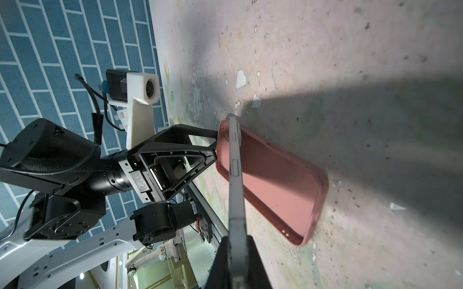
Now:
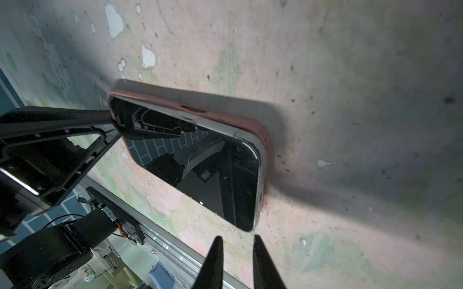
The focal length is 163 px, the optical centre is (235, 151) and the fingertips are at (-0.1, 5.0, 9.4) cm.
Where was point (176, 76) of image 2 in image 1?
[273, 116]
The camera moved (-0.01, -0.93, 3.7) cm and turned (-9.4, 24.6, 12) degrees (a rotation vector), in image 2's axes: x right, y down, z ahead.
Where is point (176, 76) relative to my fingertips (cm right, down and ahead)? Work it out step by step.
Match in image 1: (273, 116)
Lens distortion: small, but non-square pixels can throw off triangulation
Depth by eye ≈ 10.8 cm
Right of the camera ≈ -3.9 cm
Down from the camera ≈ -4.6 cm
Offset = (right, down, depth) - fingertips = (-3.9, -4.6, 10.8) - (-0.1, 5.0, 9.4) = (-3.8, -9.6, 1.4) cm
If I closed now, would that point be between the fingertips? no
